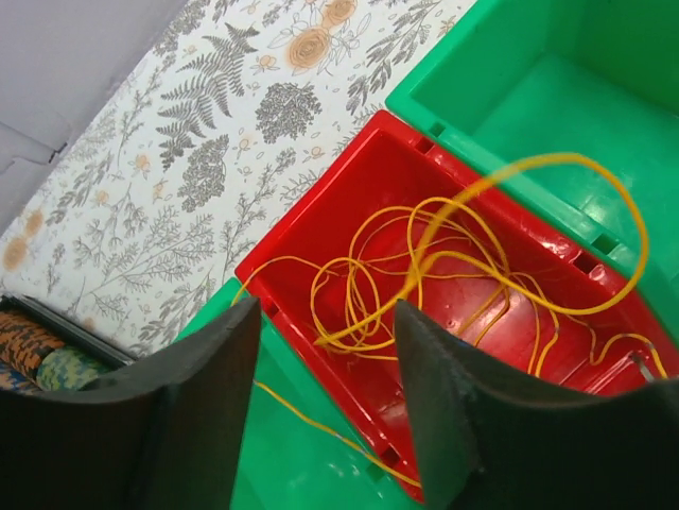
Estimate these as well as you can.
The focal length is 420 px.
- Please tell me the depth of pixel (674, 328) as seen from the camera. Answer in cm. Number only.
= 16.8
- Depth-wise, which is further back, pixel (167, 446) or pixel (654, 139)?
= pixel (654, 139)
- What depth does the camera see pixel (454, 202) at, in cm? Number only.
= 20.5
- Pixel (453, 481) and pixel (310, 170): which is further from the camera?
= pixel (310, 170)
